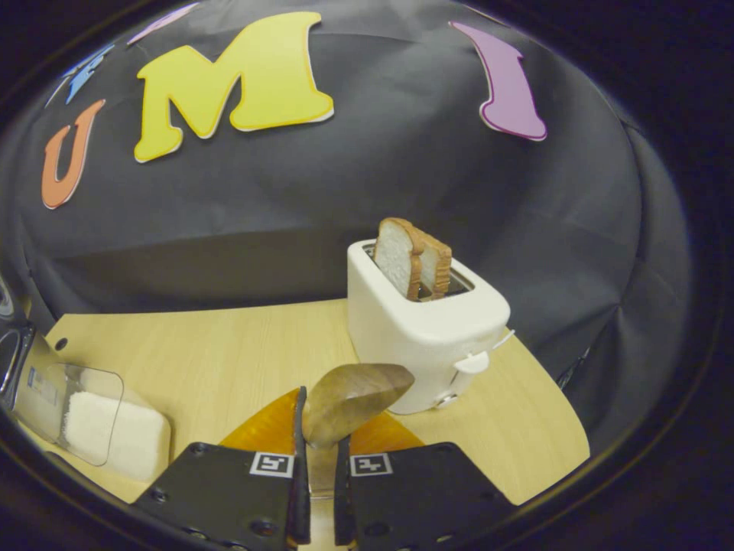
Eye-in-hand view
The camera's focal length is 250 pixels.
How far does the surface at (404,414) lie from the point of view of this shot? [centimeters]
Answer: Looks like 26.8 cm.
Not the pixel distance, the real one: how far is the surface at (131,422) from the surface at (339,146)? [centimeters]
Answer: I get 50.5 cm.
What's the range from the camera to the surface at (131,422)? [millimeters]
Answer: Close to 153 mm.
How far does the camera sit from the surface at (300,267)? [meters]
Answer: About 0.412 m from the camera.
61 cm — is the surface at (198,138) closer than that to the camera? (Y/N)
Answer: Y
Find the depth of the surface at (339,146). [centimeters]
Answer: The depth is 30.2 cm.
